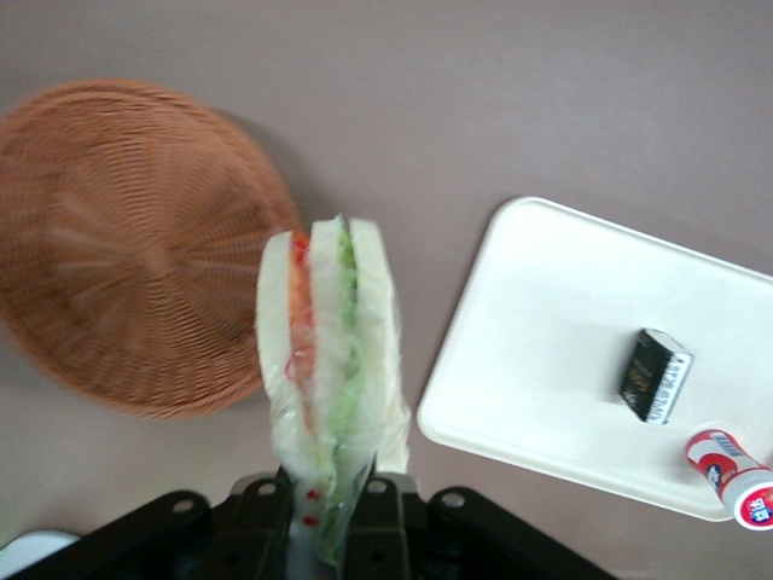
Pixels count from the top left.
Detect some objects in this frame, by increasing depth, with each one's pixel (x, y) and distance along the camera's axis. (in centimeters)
small black box: [655, 375]; 41.1 cm
red and white bottle: [743, 485]; 41.3 cm
brown wicker basket: [137, 221]; 42.3 cm
white tray: [527, 372]; 46.7 cm

